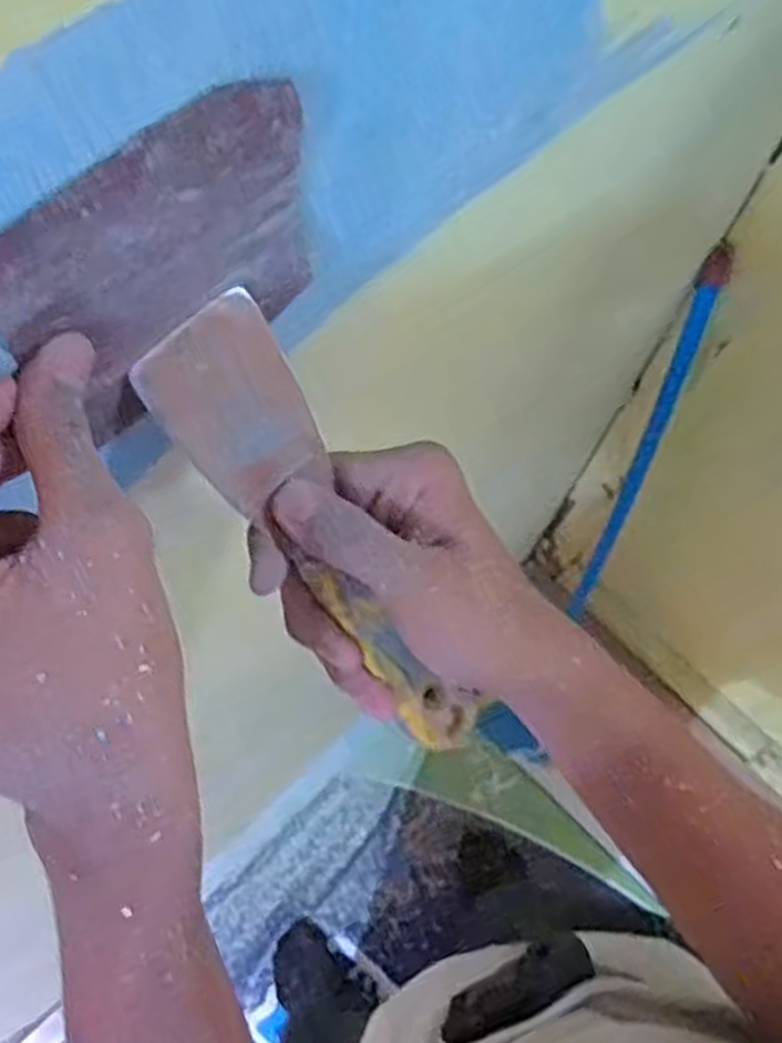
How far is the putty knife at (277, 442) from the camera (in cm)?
30.7
